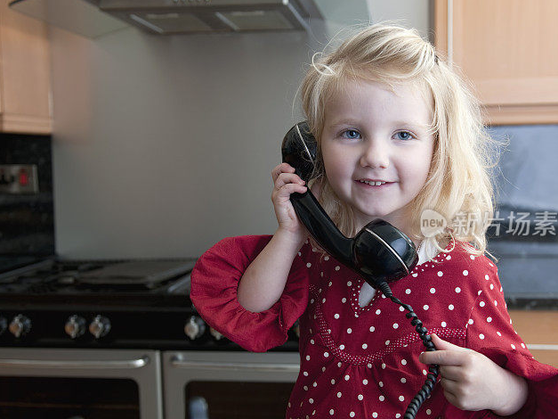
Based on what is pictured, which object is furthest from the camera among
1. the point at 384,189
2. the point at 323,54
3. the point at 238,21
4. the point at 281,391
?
the point at 238,21

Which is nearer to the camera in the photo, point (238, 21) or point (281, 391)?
point (281, 391)

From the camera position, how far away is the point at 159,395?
5.94 feet

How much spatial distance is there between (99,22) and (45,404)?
120cm

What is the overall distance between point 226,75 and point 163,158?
37 centimetres

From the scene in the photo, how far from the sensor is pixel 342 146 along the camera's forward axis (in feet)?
2.67

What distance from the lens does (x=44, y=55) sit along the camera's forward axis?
2.40 m

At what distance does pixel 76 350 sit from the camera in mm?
1838

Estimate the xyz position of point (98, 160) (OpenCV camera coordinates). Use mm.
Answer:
(-661, -177, 2455)

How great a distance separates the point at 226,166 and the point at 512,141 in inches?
38.3

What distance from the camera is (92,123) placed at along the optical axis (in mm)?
2447

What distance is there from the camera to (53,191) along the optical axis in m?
2.49

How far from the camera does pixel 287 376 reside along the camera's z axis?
1758 mm

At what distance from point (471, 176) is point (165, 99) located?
167 cm

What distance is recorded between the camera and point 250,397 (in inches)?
70.7

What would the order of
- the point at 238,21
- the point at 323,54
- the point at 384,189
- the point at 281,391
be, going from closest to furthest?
1. the point at 384,189
2. the point at 323,54
3. the point at 281,391
4. the point at 238,21

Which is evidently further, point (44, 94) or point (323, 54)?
point (44, 94)

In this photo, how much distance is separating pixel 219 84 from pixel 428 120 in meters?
1.63

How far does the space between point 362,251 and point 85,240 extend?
6.26 ft

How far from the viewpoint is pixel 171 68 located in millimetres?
2402

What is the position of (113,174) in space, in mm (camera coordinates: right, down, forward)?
(-604, -128, 2449)

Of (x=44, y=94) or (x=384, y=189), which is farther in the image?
(x=44, y=94)

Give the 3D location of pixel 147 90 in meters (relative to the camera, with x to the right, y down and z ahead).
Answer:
(-0.47, -0.43, 2.42)
